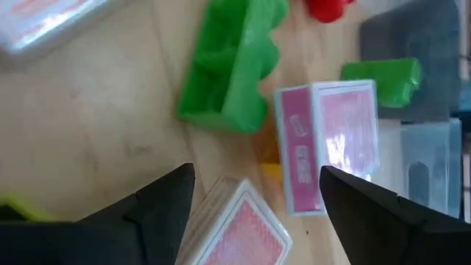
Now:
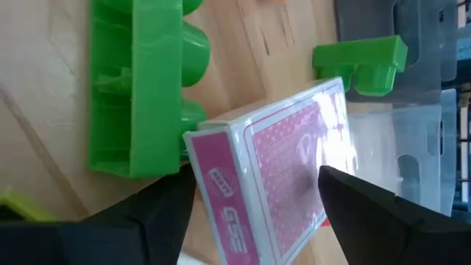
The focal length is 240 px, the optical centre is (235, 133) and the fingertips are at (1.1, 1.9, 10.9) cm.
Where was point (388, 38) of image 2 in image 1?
[406, 59]
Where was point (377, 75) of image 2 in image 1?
[397, 89]
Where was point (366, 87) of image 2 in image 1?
[386, 99]
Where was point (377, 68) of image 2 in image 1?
[396, 83]
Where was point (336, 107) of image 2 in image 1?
[368, 100]
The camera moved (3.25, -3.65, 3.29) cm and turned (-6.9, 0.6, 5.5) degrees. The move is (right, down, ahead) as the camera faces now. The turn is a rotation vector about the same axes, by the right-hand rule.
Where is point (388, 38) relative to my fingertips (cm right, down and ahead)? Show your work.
In image 1: (406, 59)
Lens distortion: small
Corrected for the turn = (406, 59) rotated by (6.9, -0.6, -5.5) degrees = (401, 10)
Shift in y = 10 - 38 = -28 px
Pixels from centre = 10 - 133 = -123 px
Depth = (focal length * move down - pixels from centre * move ahead) / shift = (240 * (-3.65) - (-123) * 3.29) / (-28) = (-876 - (-404.67)) / (-28) = -471.33 / (-28) = 16.8 cm
Right of the camera = (x - centre x) * depth / focal length = (388 - 235) * 16.8 / 240 = 10.7 cm
Down from the camera = (y - centre y) * depth / focal length = (38 - 133) * 16.8 / 240 = -6.7 cm
Offset = (right, down, depth) - fingertips = (10.7, -6.7, 16.8) - (1.1, 1.9, 10.9) = (9.6, -8.6, 5.9) cm
Between the fingers? no
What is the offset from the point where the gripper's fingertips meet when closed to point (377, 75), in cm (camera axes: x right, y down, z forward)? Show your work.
In image 1: (397, 89)
Lens distortion: small
Corrected for the turn = (397, 89) rotated by (6.9, -0.6, -5.5) degrees = (392, 43)
Shift in y = 43 - 75 = -32 px
Pixels from centre = 43 - 133 = -90 px
Depth = (focal length * move down - pixels from centre * move ahead) / shift = (240 * (-3.65) - (-90) * 3.29) / (-32) = (-876 - (-296.1)) / (-32) = -579.9 / (-32) = 18.1 cm
Right of the camera = (x - centre x) * depth / focal length = (377 - 235) * 18.1 / 240 = 10.7 cm
Down from the camera = (y - centre y) * depth / focal length = (75 - 133) * 18.1 / 240 = -4.4 cm
Offset = (right, down, depth) - fingertips = (10.7, -4.4, 18.1) - (1.1, 1.9, 10.9) = (9.6, -6.3, 7.2) cm
Between the fingers? no
